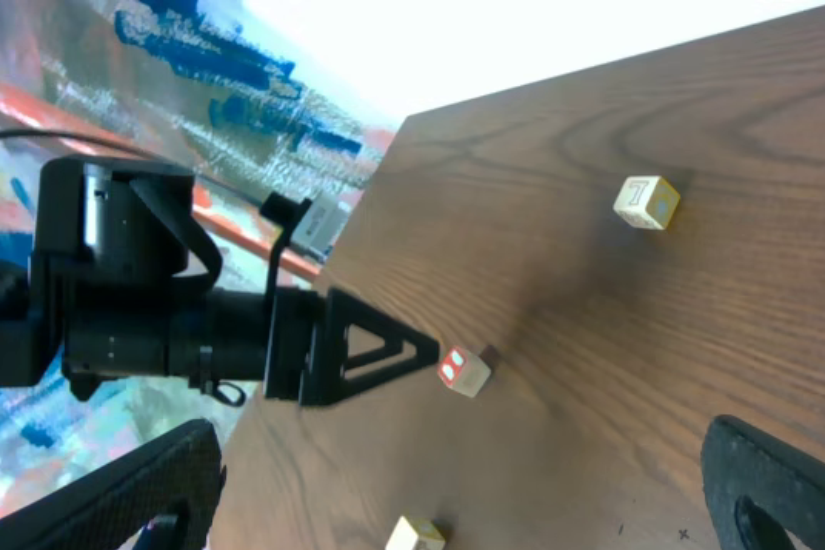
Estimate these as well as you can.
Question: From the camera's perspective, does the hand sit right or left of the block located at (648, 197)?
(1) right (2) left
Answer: 2

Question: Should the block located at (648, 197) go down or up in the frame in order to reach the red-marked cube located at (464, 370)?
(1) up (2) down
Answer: 2

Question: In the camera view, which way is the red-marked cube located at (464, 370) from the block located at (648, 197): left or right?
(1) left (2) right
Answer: 1

